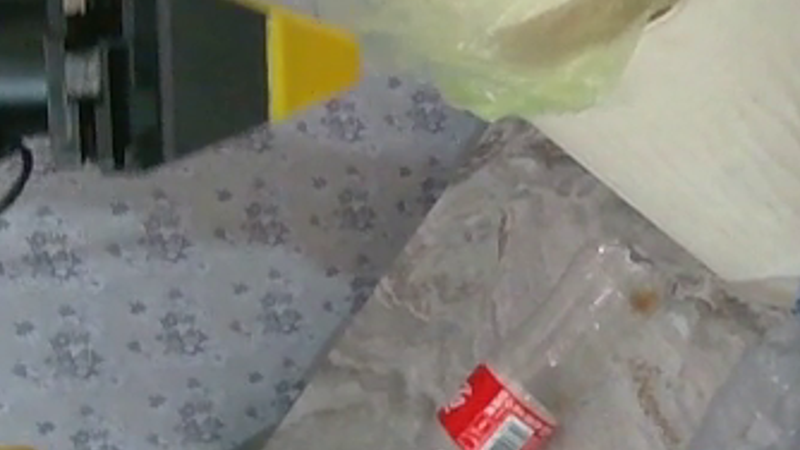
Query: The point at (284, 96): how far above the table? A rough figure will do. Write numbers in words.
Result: Thirty-four centimetres.
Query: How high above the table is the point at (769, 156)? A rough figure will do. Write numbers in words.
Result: Fourteen centimetres.
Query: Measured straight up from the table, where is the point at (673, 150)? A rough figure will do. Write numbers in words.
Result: Seventeen centimetres.
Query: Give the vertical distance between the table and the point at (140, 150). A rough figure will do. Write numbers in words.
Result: Thirty-six centimetres.
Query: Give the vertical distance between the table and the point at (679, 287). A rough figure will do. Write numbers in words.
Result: Zero centimetres.
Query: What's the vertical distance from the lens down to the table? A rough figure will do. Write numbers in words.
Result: Forty-four centimetres.
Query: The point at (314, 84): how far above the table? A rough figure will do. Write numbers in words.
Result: Thirty-three centimetres.
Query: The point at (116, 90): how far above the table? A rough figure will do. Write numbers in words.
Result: Thirty-seven centimetres.
